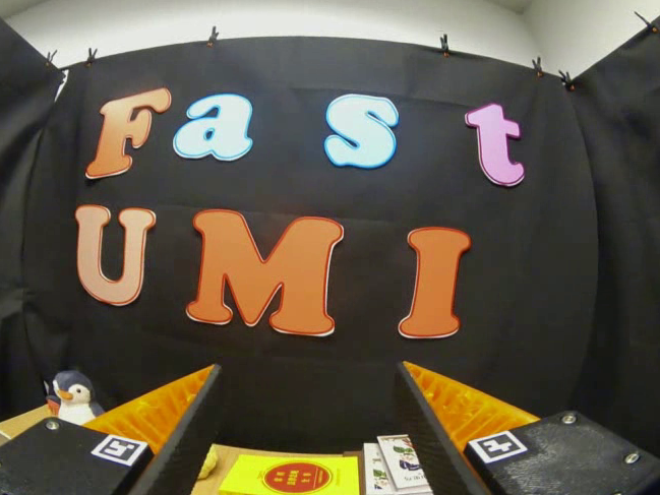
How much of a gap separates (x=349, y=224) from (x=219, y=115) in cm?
54.4

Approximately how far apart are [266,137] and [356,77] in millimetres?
364

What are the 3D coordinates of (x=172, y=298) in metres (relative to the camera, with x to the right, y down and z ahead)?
(-0.418, 0.160, 0.813)

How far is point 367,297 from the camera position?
2.663 feet

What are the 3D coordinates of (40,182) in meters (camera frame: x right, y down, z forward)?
(-1.069, -0.261, 0.865)

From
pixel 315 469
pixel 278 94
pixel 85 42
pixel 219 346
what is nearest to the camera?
pixel 315 469

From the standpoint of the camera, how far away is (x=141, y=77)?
93.7 cm

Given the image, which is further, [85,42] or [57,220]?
[85,42]

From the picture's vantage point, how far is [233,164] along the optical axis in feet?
2.837

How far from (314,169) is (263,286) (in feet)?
1.220

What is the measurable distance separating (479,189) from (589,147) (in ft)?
1.838

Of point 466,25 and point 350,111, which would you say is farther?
point 466,25

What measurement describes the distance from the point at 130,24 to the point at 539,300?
2.274m

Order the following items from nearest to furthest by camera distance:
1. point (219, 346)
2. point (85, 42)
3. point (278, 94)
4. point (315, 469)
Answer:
point (315, 469)
point (219, 346)
point (278, 94)
point (85, 42)

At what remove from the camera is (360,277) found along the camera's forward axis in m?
0.818

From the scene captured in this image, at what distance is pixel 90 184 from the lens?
0.880m

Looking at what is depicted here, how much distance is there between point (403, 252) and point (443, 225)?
5.56 inches

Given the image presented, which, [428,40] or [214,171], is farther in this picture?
[428,40]

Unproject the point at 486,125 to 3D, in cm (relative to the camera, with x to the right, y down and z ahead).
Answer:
(49.1, -42.5, 88.9)

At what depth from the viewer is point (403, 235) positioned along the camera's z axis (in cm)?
83.4

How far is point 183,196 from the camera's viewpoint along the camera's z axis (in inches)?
33.64

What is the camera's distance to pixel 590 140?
0.869 m

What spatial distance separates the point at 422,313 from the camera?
81.2cm
